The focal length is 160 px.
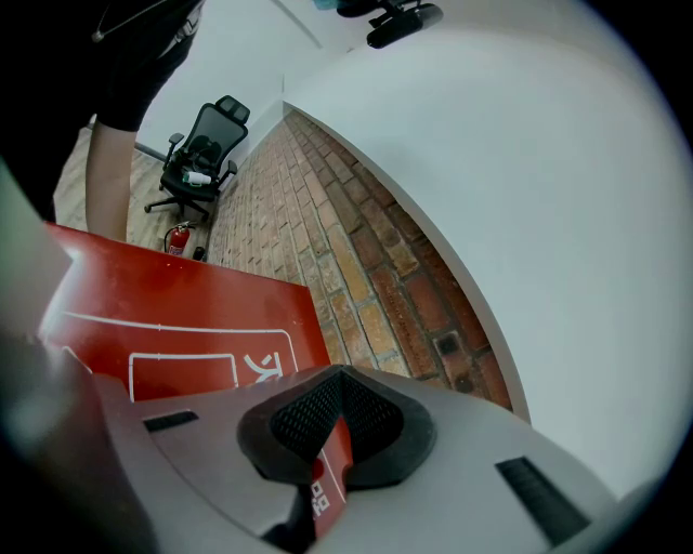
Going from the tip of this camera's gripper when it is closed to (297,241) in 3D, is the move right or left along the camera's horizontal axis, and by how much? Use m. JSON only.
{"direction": "left", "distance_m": 0.147}

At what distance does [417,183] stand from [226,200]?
182.5cm

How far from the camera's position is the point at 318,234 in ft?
1.592

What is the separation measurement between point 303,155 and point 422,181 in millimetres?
776

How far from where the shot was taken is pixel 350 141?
0.294 metres

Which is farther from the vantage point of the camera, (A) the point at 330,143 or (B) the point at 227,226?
(B) the point at 227,226

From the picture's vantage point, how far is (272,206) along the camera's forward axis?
2.311 feet

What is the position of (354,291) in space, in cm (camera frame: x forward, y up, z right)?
(38.0, -1.3, 2.8)

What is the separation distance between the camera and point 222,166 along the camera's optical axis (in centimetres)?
138.1

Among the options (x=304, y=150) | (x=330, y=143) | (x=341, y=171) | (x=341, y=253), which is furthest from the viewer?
(x=304, y=150)

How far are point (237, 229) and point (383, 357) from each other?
106.3 cm

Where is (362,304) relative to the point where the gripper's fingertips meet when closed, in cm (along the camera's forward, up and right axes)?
(25.7, 1.1, 5.1)

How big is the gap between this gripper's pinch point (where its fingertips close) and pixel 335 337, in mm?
285

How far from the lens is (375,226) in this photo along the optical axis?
38.7 centimetres

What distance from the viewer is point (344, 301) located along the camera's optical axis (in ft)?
1.274

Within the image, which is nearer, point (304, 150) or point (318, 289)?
point (318, 289)

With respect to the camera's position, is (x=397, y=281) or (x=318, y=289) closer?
(x=397, y=281)

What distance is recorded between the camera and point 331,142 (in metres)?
0.587

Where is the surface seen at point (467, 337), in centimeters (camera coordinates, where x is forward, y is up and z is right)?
(24.1, -9.0, 22.0)

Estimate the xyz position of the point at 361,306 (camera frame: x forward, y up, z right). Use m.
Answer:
(0.364, -0.047, 0.041)

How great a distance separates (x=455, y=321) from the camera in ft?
0.845

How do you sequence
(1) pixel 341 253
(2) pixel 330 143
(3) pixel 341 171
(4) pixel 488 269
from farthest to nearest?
(2) pixel 330 143 → (3) pixel 341 171 → (1) pixel 341 253 → (4) pixel 488 269

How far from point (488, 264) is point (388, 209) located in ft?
0.969

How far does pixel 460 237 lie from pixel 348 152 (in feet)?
1.904

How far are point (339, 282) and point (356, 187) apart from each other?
0.295 metres

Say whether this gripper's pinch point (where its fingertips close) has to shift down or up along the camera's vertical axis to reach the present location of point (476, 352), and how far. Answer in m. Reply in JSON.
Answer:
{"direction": "down", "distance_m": 0.062}

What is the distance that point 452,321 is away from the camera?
0.855 feet
